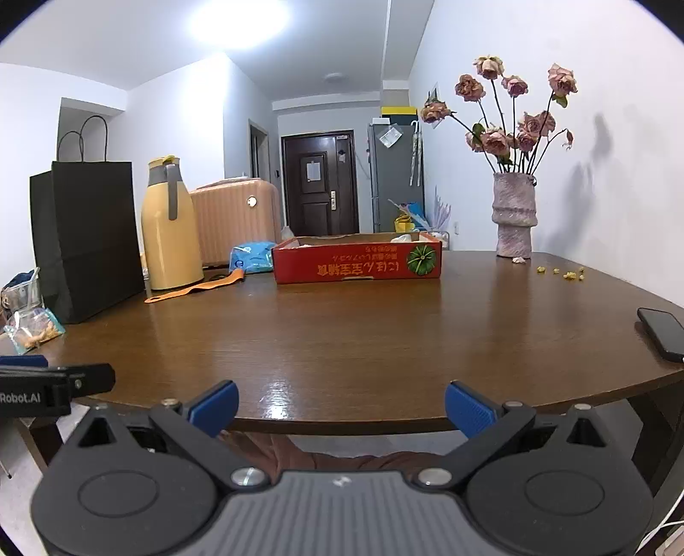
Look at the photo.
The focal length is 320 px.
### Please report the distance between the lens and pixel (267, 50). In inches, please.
98.0 in.

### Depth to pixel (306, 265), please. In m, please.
0.593 m from the camera.

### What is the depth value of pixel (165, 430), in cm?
The depth is 6.8 cm.

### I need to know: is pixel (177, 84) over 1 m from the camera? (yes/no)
yes

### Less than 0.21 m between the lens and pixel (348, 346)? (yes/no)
no

